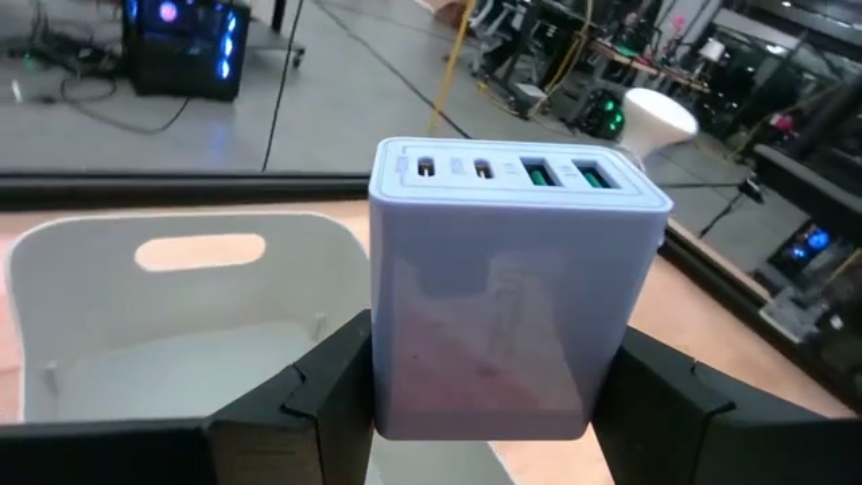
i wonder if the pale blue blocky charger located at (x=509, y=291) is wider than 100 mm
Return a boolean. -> False
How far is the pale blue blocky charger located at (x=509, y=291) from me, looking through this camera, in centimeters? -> About 7.2 cm from the camera.
